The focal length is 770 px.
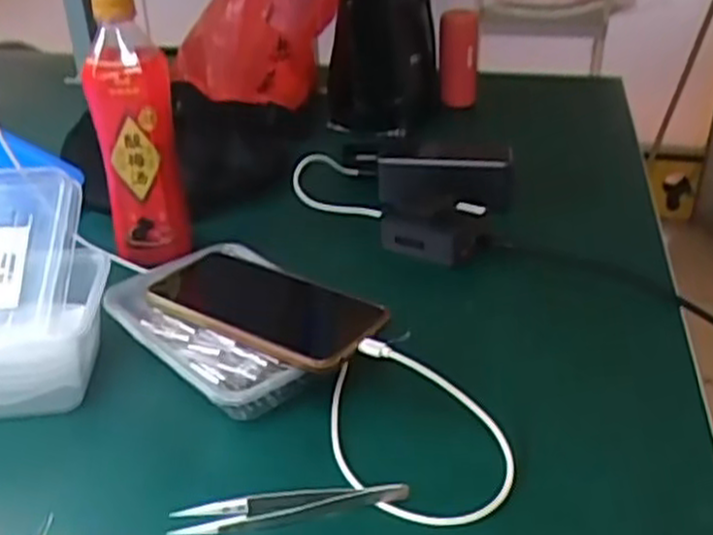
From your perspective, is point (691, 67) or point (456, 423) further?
point (691, 67)

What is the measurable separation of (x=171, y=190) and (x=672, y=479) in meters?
0.442

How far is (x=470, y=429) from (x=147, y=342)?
22.0 centimetres

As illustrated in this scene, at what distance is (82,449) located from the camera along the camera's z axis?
512 mm

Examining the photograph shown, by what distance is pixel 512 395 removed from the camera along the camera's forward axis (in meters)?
0.557

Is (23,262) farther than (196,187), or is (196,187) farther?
(196,187)

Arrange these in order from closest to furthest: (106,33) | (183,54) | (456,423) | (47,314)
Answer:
(456,423), (47,314), (106,33), (183,54)

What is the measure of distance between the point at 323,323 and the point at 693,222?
2.187m

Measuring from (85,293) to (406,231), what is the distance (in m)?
0.272

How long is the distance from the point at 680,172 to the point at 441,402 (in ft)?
8.259

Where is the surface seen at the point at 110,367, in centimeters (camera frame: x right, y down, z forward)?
(-16.8, 6.8, 52.9)

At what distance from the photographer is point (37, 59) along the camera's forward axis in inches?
48.32

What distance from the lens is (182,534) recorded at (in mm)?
405

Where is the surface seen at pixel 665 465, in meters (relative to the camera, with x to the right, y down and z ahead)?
(0.181, 0.116, 0.443)

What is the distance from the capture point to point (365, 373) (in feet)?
1.599

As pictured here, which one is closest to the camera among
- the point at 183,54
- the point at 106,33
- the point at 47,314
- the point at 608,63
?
the point at 47,314

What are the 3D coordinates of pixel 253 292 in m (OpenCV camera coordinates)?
(-0.092, 0.023, 0.689)

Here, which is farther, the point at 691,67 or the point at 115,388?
the point at 691,67

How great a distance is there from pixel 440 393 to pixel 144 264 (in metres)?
0.306

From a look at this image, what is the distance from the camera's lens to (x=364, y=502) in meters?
0.416

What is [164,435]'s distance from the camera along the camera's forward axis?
0.506 metres

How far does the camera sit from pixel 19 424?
0.503 metres

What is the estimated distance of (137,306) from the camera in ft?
1.837
